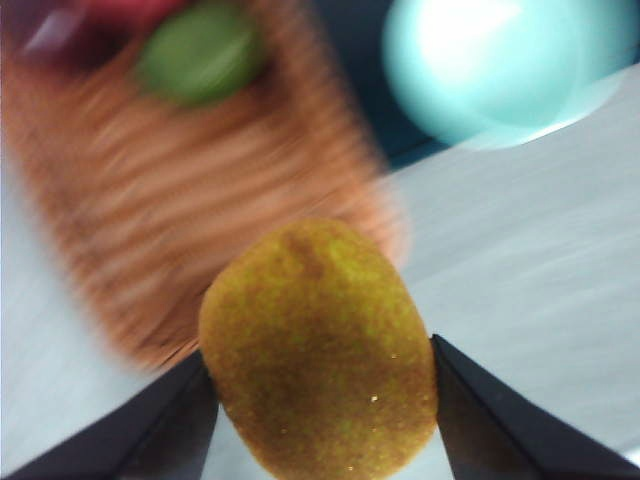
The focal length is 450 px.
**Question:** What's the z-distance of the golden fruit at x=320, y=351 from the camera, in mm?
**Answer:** 101 mm

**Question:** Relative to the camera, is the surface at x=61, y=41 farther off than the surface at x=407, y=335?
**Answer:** yes

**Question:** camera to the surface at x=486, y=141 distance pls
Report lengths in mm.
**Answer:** 323 mm

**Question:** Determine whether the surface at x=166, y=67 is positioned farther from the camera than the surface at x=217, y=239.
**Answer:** no

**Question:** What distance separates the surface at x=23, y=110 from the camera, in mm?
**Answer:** 288 mm

